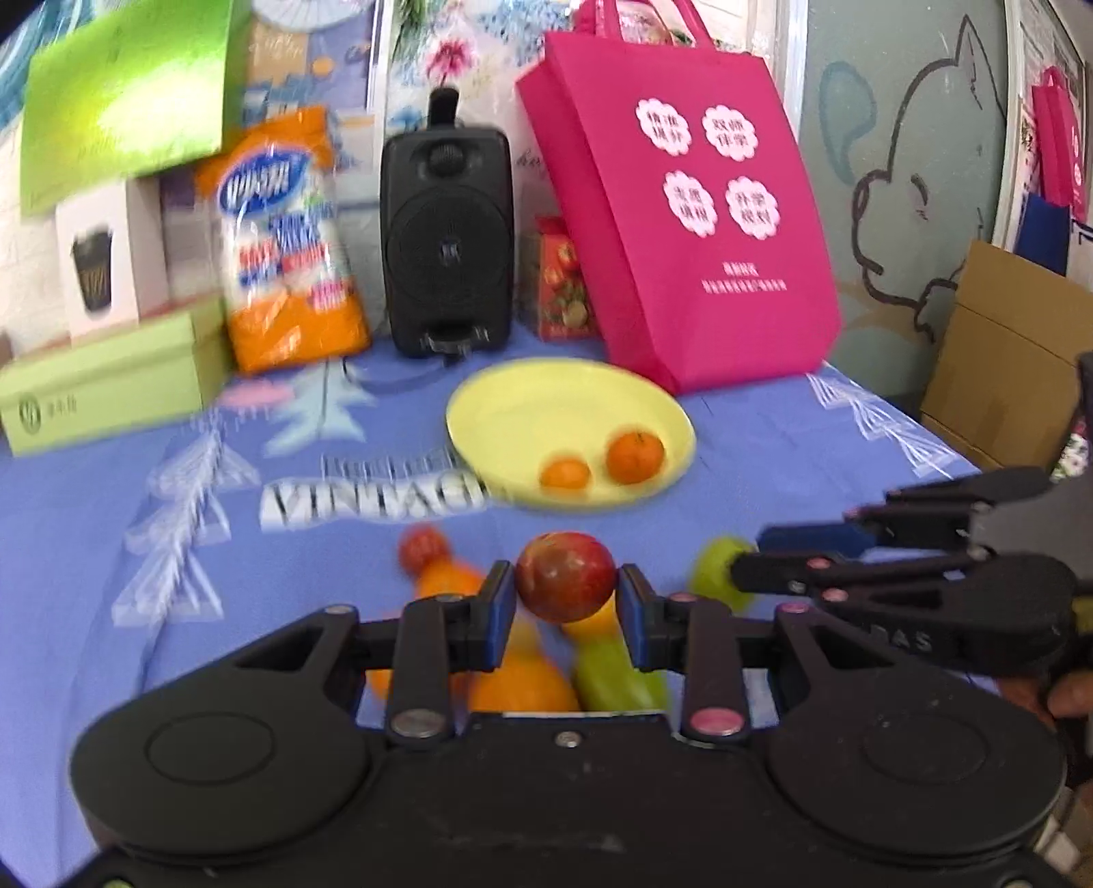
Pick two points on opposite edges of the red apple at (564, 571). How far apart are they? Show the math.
True span ≈ 2.7 cm
Opposite edges: (555, 532), (577, 621)
Span in pixels = sqrt((577 - 555)^2 + (621 - 532)^2) = 92 px
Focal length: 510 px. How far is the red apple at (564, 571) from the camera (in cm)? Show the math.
Depth = focal length * true span / span in pixels = 510 * 2.7 / 92 = 15.0 cm
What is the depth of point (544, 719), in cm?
6.0
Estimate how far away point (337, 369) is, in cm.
46.5
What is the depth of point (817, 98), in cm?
58.5
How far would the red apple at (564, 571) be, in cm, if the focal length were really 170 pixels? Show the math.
Depth = focal length * true span / span in pixels = 170 * 2.7 / 92 = 5.0 cm
